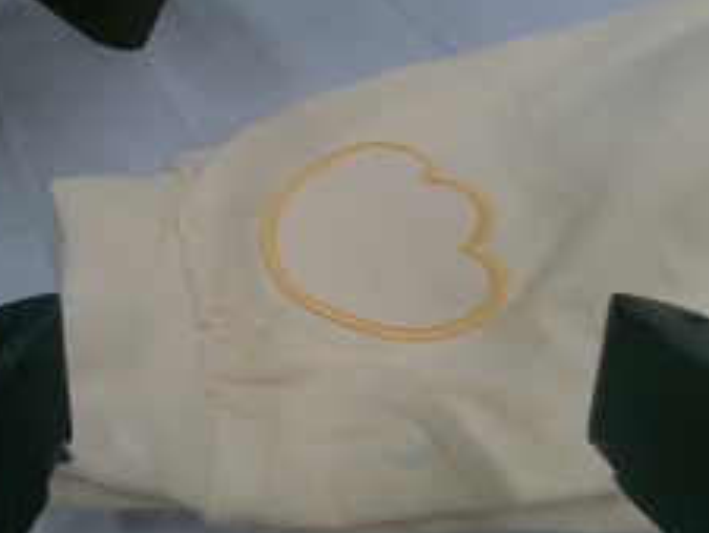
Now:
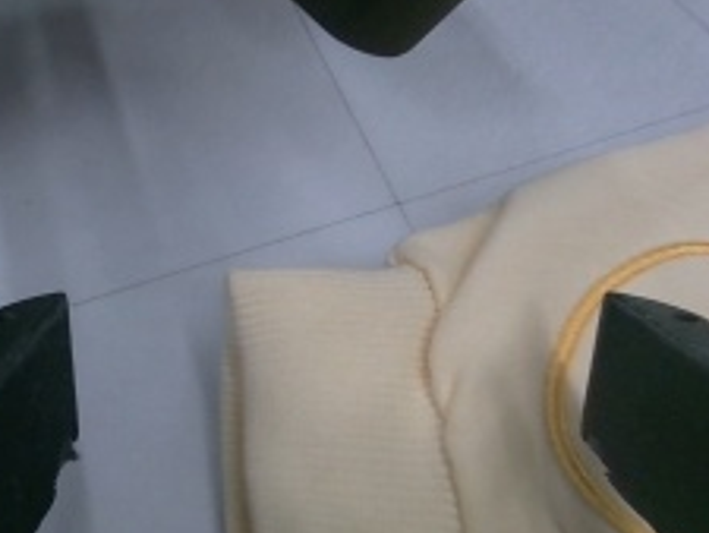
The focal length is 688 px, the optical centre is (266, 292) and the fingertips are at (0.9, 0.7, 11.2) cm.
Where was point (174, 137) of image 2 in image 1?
[42, 132]
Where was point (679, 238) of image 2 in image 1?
[354, 138]
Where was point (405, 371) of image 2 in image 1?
[162, 225]
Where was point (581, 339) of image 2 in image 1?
[286, 205]
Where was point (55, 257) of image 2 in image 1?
out of view
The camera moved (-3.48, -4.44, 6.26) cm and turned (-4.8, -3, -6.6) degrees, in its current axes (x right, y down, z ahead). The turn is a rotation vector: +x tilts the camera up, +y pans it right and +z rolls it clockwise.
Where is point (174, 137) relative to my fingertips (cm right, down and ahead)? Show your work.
Same point in image 1: (42, 132)
Lens distortion: small
Corrected for the turn = (42, 132) rotated by (4.8, 3, 6.6) degrees = (99, 50)
Parallax in y = 50 - 137 = -87 px
Pixels from centre = 50 - 292 = -242 px
Depth = (focal length * move down - pixels from centre * move ahead) / parallax = (688 * (-4.44) - (-242) * 6.26) / (-87) = (-3054.72 - (-1514.92)) / (-87) = -1539.8 / (-87) = 17.7 cm
Right of the camera = (x - centre x) * depth / focal length = (174 - 266) * 17.7 / 688 = -2.4 cm
Down from the camera = (y - centre y) * depth / focal length = (137 - 292) * 17.7 / 688 = -4.0 cm
Offset = (right, down, depth) - fingertips = (-2.4, -4.0, 17.7) - (0.9, 0.7, 11.2) = (-3.3, -4.7, 6.5) cm
Between the fingers? no
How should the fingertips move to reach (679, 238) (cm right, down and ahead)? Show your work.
Same point in image 1: (354, 138)
Lens distortion: small
Corrected for the turn = (354, 138) rotated by (4.8, 3, 6.6) degrees = (414, 88)
Parallax in x = 414 - 679 = -265 px
Pixels from centre = 414 - 266 = 148 px
Depth = (focal length * move right - pixels from centre * move ahead) / parallax = (688 * (-3.48) - 148 * 6.26) / (-265) = (-2394.24 - 926.48) / (-265) = -3320.72 / (-265) = 12.5 cm
Right of the camera = (x - centre x) * depth / focal length = (679 - 266) * 12.5 / 688 = 7.5 cm
Down from the camera = (y - centre y) * depth / focal length = (238 - 292) * 12.5 / 688 = -1.0 cm
Offset = (right, down, depth) - fingertips = (7.5, -1.0, 12.5) - (0.9, 0.7, 11.2) = (6.6, -1.7, 1.3) cm
Between the fingers? no
